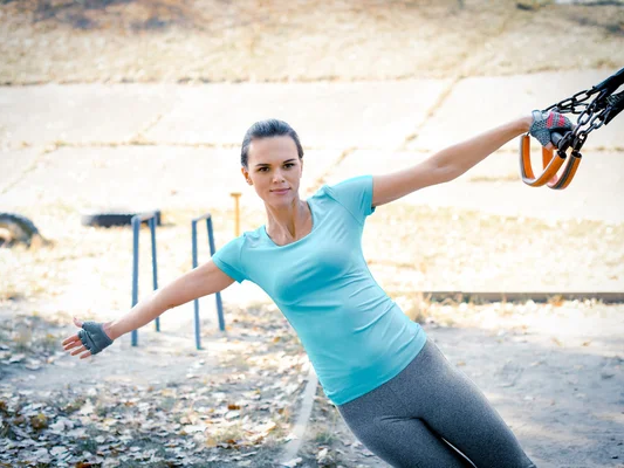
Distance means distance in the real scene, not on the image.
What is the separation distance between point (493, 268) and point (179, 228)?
507 centimetres

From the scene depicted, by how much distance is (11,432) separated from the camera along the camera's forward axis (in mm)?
5220

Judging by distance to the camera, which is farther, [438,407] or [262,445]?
[262,445]

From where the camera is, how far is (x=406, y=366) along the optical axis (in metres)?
2.62

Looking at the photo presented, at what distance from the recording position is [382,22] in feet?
74.7

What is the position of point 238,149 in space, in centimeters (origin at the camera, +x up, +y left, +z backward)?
(180, 156, -1634)

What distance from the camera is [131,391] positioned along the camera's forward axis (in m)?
6.21

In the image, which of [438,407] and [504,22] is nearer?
[438,407]

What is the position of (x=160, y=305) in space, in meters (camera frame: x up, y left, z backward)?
(-0.29, 0.60, -3.08)

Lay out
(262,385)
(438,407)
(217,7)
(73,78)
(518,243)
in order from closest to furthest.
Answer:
1. (438,407)
2. (262,385)
3. (518,243)
4. (73,78)
5. (217,7)

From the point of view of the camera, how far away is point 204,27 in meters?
23.1

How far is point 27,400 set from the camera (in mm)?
5855

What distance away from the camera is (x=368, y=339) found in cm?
264

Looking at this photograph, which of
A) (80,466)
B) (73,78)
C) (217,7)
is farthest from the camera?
(217,7)

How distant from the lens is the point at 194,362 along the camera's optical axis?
6979 mm

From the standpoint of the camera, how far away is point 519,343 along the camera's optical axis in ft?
23.1

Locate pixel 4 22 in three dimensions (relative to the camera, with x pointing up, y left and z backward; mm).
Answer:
(6489, 9455, -23630)

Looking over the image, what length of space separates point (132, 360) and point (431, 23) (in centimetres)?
1773

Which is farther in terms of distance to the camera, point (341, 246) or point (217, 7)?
point (217, 7)

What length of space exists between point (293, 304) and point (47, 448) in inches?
122

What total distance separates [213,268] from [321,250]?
0.54 metres

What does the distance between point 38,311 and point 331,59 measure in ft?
45.7

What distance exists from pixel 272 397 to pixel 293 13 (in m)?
19.5
